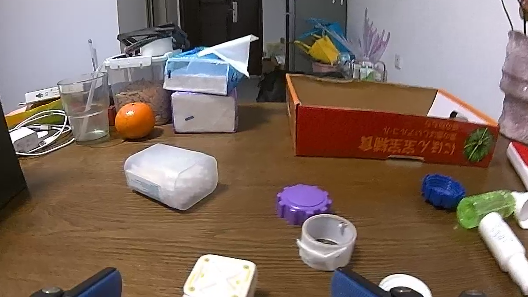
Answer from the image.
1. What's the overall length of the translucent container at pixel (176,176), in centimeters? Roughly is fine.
About 10 cm.
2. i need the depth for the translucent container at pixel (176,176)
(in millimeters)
About 316 mm.
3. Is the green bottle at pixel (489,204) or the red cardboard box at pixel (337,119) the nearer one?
The green bottle.
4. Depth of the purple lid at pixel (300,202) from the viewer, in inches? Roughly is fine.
About 12 in.
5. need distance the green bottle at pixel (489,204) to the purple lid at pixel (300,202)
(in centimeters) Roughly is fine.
About 21 cm.
